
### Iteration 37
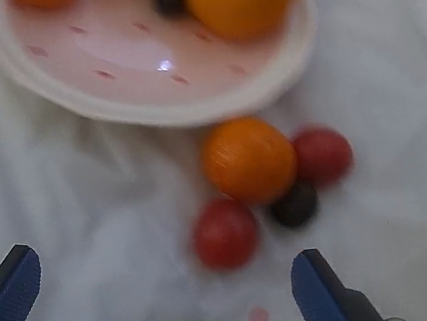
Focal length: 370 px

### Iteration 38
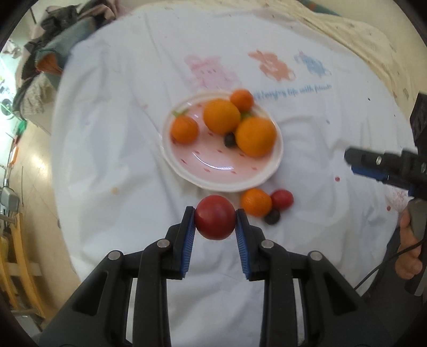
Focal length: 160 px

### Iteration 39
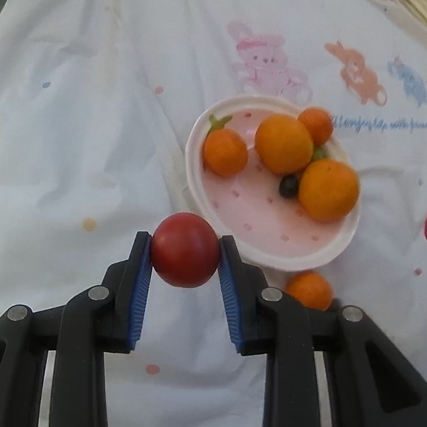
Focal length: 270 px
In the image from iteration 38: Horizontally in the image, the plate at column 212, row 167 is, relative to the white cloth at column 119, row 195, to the right.
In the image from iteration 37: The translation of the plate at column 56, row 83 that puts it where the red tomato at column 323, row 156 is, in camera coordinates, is 0.13 m right, 0.03 m down and 0.01 m forward.
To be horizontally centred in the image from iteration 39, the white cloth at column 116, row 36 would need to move right.
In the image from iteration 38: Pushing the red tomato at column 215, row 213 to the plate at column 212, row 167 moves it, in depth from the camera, farther
